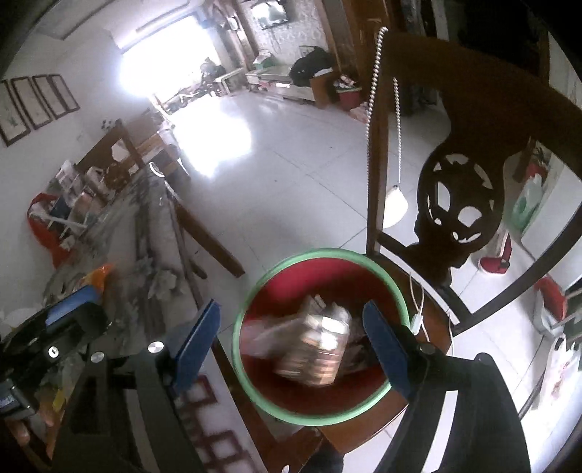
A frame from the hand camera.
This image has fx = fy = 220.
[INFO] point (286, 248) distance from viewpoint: 1.23 m
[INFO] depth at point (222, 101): 3.47 m
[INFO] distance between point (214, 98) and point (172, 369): 5.23 m
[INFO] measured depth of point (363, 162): 1.43 m
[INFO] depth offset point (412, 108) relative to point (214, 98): -2.28 m
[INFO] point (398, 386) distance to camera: 0.07 m
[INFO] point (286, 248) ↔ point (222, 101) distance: 3.77 m
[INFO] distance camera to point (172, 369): 0.06 m
